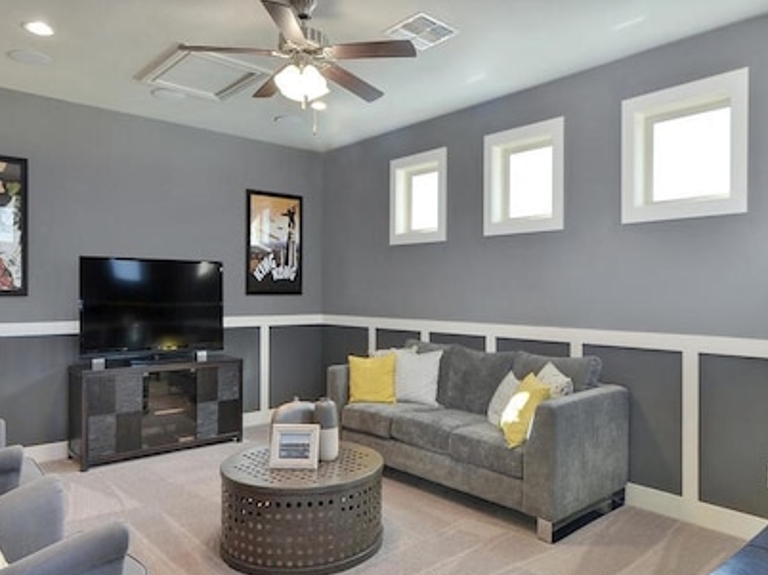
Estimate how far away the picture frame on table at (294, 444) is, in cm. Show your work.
Edges: (269, 447), (319, 446)
Physical size ~ 25.4 cm
Apparent size = sqrt((319 - 269)**2 + (447 - 446)**2) = 50 px
Focal length ~ 580 px
Depth = focal length * physical size / apparent size = 580 * 25.4 / 50 = 294.6 cm
